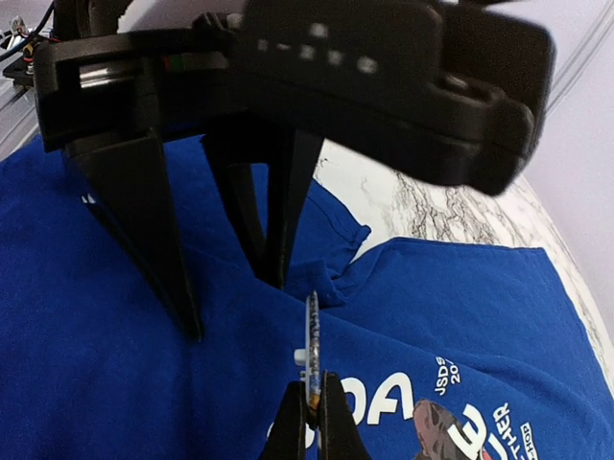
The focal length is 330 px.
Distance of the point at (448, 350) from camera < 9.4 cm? Nope
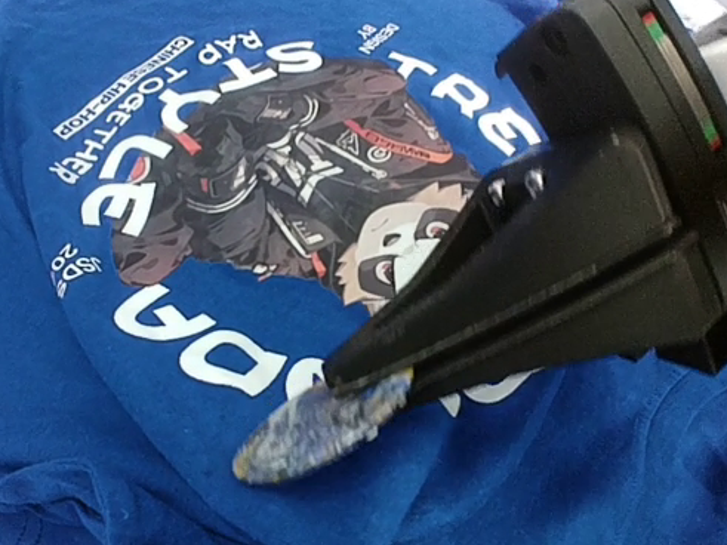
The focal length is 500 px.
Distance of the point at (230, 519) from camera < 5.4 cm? Nope
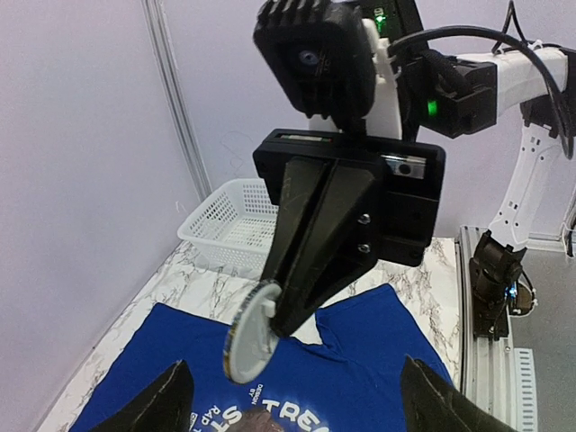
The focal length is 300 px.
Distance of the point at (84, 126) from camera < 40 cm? Nope
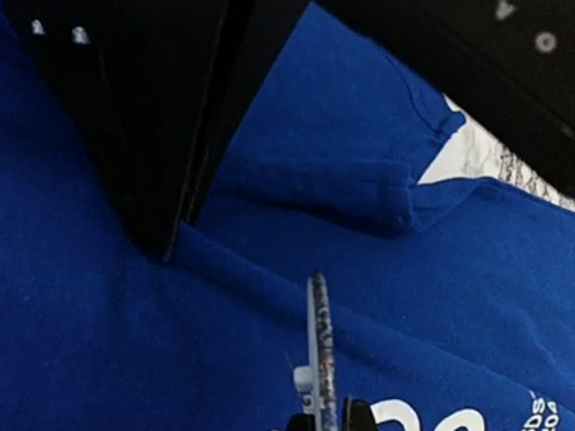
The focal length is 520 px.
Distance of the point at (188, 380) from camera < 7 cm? Nope
